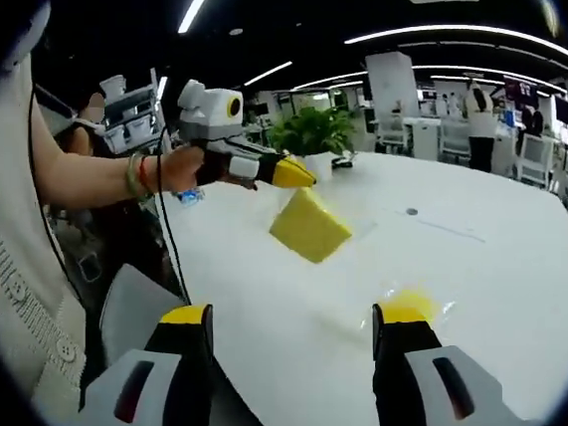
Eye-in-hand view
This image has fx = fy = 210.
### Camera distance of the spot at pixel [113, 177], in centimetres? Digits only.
22.3

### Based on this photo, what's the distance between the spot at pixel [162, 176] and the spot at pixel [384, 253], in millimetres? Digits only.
443

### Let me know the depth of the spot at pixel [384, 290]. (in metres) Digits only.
0.334

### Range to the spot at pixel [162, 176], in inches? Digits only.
9.7

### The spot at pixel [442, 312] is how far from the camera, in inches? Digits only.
9.7

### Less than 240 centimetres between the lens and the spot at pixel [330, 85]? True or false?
False

